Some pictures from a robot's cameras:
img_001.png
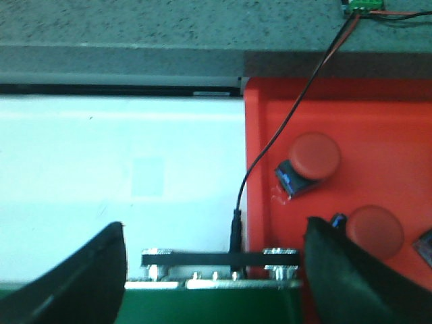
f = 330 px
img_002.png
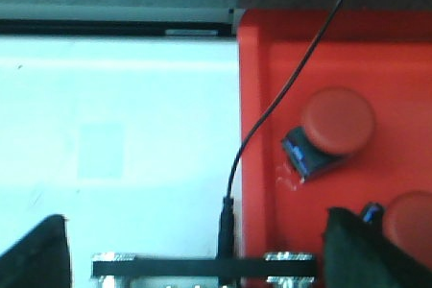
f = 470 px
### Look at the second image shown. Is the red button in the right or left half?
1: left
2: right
2

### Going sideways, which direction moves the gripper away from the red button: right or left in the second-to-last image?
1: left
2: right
1

